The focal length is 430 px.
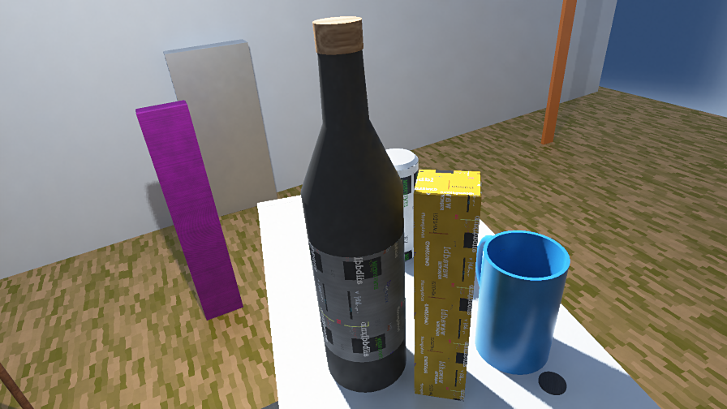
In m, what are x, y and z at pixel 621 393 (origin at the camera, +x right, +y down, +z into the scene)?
(0.219, 0.160, 0.365)

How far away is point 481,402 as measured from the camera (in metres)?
0.37

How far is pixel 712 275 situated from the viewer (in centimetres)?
223.6

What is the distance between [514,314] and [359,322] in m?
0.13

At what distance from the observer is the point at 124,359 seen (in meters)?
2.01

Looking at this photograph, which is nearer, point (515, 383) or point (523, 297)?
point (523, 297)

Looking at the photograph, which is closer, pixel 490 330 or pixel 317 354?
pixel 490 330

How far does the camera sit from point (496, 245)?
389 millimetres

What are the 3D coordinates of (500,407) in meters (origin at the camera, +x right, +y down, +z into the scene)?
(0.114, 0.170, 0.361)

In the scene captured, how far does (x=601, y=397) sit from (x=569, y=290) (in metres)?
2.05

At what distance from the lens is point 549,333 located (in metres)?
0.37

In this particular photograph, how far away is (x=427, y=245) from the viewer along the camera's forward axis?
0.29m

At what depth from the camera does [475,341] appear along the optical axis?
1.373 feet

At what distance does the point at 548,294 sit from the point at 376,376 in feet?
0.52

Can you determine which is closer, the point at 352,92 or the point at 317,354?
the point at 352,92

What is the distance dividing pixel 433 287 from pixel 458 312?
2.9cm

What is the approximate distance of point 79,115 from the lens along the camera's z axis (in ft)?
8.08
